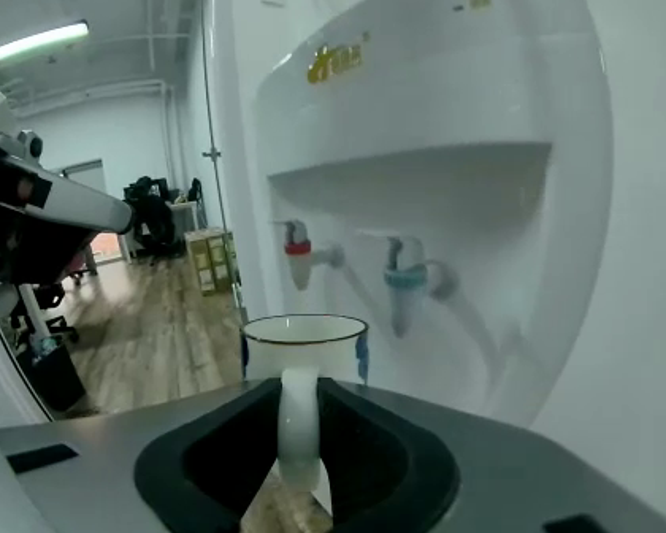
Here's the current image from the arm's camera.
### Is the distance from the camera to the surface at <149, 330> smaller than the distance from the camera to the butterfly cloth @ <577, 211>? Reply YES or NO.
I don't see the butterfly cloth anywhere in the frame.

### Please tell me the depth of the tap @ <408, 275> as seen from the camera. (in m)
~0.13 meters

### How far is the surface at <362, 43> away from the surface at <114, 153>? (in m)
~4.65 meters

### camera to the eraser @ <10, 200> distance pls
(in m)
I'd need a view that shows the eraser, and this one doesn't.

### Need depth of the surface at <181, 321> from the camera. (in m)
~1.37 meters

